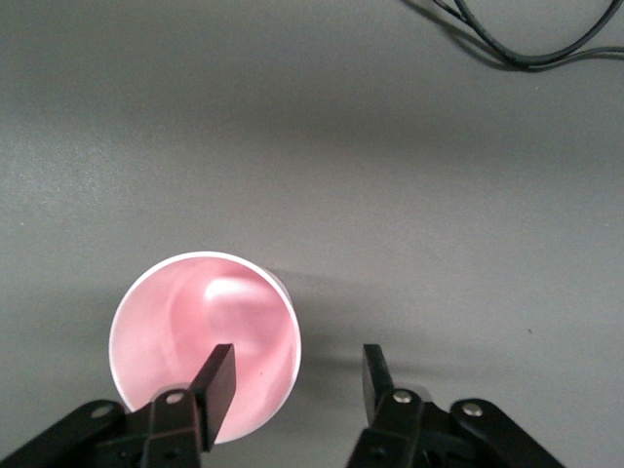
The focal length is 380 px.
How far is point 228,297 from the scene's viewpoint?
0.228 meters

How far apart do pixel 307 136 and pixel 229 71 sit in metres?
0.065

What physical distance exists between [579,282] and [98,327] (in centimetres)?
30.0

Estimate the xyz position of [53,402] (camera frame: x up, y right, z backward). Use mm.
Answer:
(-102, -160, -229)

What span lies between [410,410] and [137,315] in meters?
0.115

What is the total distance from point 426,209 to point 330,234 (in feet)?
0.205

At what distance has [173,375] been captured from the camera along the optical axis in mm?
172

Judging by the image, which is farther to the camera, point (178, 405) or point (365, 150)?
point (365, 150)

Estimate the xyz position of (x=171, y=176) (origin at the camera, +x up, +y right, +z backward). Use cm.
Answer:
(3.7, -9.0, -23.5)

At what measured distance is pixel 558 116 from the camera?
23.9 centimetres

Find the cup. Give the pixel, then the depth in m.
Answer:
[195, 327], 0.211 m

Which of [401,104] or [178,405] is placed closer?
[178,405]

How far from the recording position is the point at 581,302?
233mm

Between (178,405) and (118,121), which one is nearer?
(178,405)

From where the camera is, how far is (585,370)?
23.1cm

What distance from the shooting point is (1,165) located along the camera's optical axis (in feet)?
0.771

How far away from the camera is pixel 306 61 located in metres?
0.240

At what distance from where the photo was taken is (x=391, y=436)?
91 millimetres
